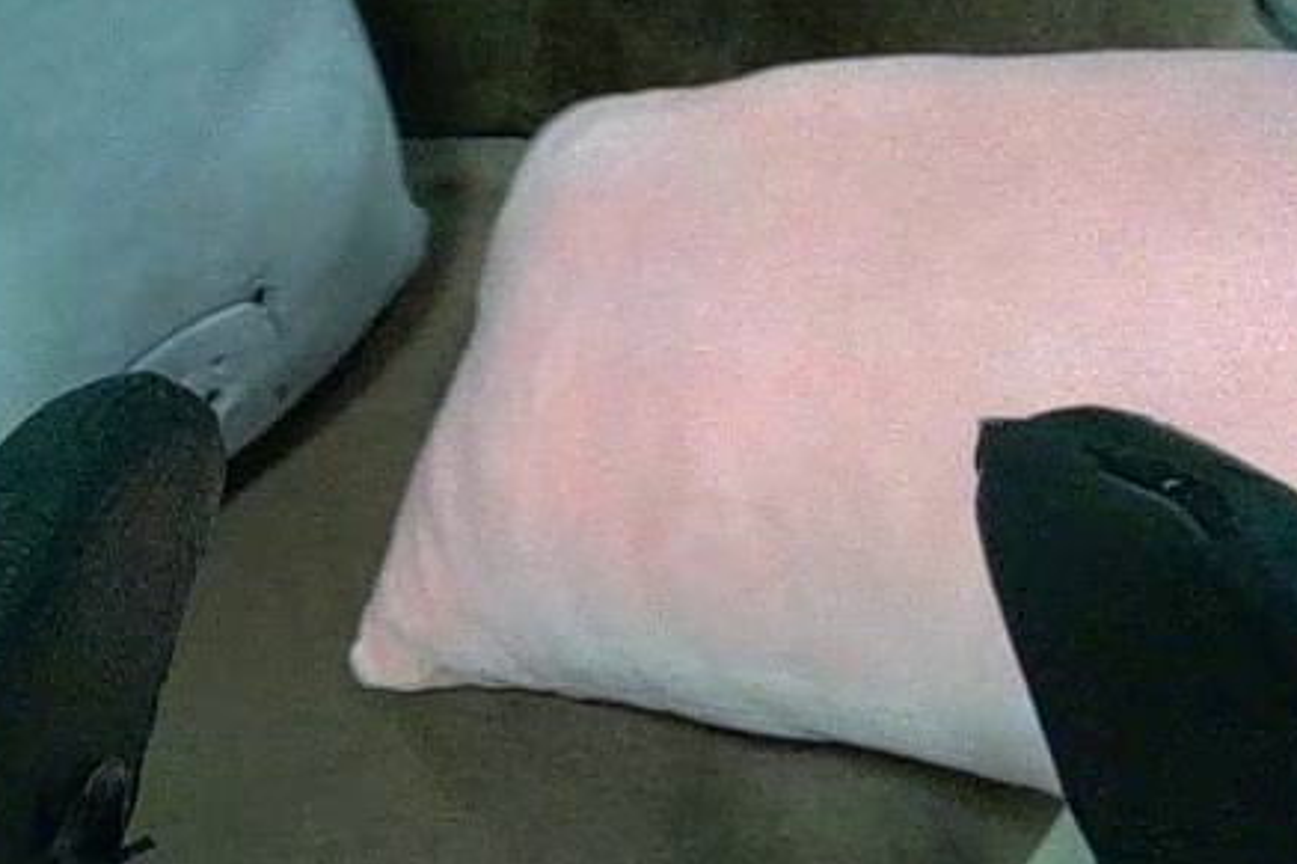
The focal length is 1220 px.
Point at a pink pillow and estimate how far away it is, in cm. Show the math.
Location: (767, 289)
Endpoints: (891, 60), (891, 752)
Size in the image = 752 - 60 = 692 px
Real size ≈ 23.8 cm
Depth = focal length · real size / size in the image = 1220 · 23.8 / 692 = 42.0 cm
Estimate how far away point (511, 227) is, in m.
0.483
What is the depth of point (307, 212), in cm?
48.2
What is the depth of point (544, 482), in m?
0.414
